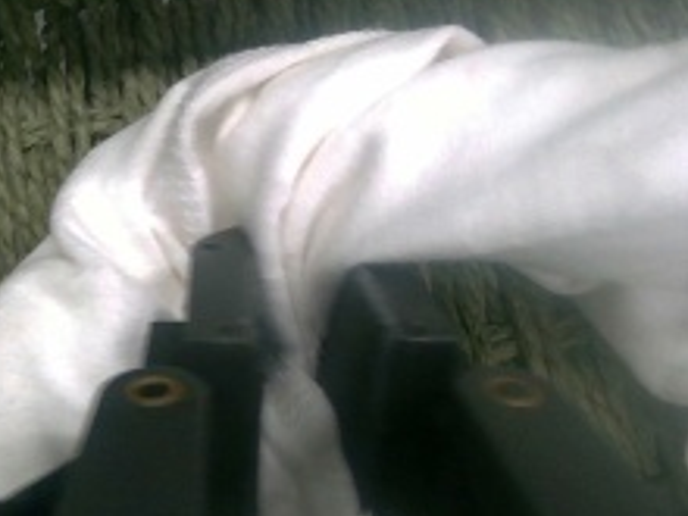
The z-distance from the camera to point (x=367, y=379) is 83 mm.
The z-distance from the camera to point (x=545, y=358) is 121 mm.
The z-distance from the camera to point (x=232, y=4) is 134 mm.
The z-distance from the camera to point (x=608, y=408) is 120 mm.
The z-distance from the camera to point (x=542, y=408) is 75 mm.
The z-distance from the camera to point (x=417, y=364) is 80 mm.
